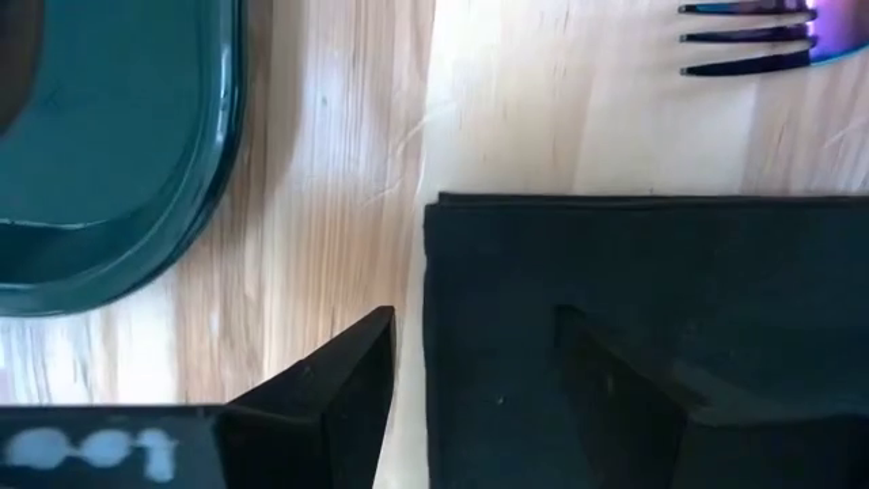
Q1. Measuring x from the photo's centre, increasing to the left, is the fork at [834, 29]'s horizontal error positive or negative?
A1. Negative.

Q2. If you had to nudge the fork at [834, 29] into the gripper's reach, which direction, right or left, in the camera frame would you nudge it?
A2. Left.

